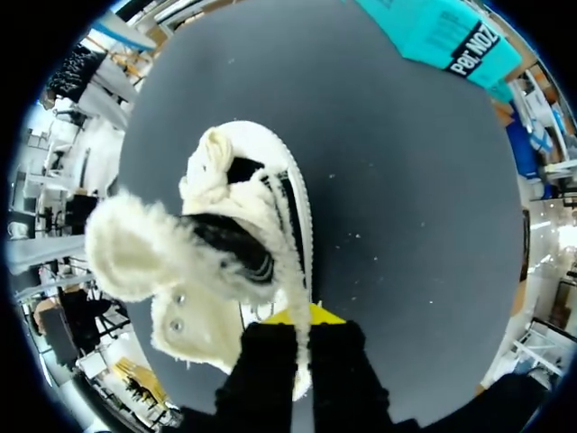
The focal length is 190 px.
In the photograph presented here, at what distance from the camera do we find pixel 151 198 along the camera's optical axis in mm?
189

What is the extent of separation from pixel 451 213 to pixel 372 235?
0.341 feet

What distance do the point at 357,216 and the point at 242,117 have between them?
16.4 cm

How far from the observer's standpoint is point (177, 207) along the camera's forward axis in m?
0.185

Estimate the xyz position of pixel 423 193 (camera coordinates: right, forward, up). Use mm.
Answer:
(128, 165, 39)

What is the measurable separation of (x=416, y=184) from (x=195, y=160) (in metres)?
0.204

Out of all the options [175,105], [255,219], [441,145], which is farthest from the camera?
[175,105]

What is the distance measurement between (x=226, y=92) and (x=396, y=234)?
258 mm

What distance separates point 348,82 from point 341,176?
0.125 metres

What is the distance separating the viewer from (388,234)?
0.169 metres

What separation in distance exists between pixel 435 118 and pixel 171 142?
0.340 metres

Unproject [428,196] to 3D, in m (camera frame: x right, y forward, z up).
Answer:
(0.135, 0.164, 0.037)

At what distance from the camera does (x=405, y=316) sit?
16.9 cm

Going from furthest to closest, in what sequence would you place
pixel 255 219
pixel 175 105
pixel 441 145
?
pixel 175 105, pixel 441 145, pixel 255 219

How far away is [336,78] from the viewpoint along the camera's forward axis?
0.551 feet

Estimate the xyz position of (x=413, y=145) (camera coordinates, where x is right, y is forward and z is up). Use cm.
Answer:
(12.2, 16.4, 9.3)

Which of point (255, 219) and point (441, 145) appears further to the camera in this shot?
point (441, 145)

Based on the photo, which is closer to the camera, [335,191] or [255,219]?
[255,219]

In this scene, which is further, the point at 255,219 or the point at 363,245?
the point at 363,245

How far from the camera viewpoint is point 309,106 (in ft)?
0.562

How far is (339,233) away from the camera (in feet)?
0.566

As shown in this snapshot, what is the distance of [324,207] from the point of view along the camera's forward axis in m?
0.173

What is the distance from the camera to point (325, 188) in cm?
17.2
